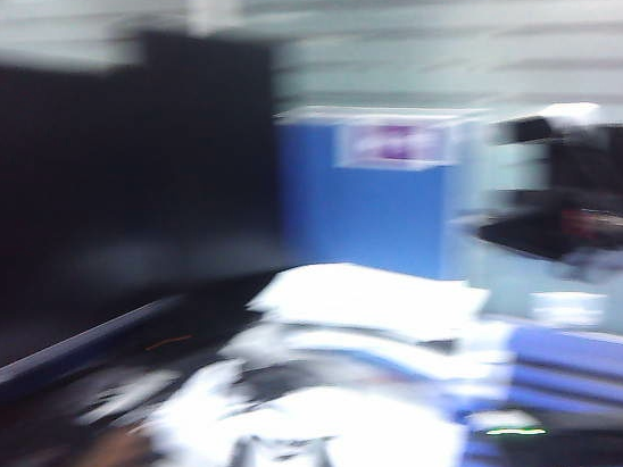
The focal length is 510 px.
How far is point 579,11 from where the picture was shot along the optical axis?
34.28 inches

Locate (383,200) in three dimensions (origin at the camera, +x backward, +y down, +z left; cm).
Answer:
(-102.7, -6.6, -14.5)

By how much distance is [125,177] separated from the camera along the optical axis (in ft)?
2.431

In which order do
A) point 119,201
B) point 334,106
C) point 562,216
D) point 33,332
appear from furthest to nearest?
point 334,106
point 119,201
point 33,332
point 562,216

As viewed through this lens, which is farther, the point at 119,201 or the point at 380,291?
the point at 380,291

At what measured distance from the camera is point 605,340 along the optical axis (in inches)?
39.87

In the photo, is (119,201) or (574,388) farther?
(574,388)

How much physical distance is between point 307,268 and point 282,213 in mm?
131

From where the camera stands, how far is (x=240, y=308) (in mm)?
989

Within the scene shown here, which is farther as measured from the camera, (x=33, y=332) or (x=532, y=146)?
(x=33, y=332)

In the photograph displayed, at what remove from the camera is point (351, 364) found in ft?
2.842

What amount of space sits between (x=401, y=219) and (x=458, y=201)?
117mm

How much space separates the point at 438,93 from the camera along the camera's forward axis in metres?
0.980

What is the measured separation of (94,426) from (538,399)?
0.651m

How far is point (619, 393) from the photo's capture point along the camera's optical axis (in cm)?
83.0

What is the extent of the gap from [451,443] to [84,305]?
526 mm

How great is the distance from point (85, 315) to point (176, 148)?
0.281 m

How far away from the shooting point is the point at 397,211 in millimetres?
1022

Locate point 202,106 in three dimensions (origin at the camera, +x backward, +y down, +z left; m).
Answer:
(-0.852, -0.207, 0.176)

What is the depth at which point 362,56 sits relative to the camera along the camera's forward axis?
1.023 metres

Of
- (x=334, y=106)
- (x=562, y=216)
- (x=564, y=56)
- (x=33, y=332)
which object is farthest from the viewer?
(x=334, y=106)

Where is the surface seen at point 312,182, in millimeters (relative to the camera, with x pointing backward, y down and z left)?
(-1082, -107, -1)

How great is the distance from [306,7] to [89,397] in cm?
82.0
